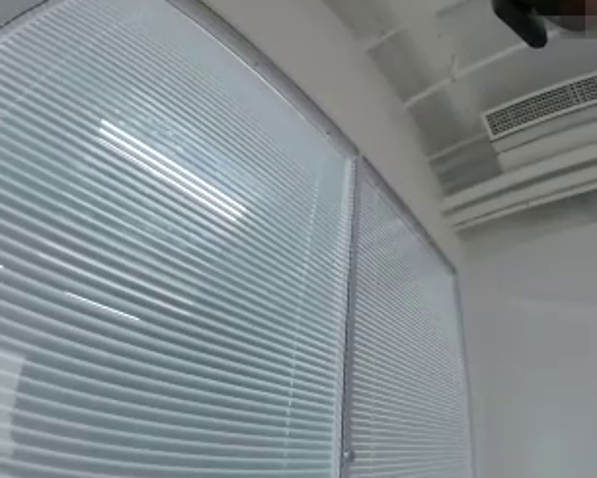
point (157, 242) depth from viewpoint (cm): 55.3
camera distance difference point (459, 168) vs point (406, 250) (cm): 85.1
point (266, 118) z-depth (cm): 93.4
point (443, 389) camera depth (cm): 111.3
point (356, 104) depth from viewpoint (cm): 145.2
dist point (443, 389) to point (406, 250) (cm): 68.5
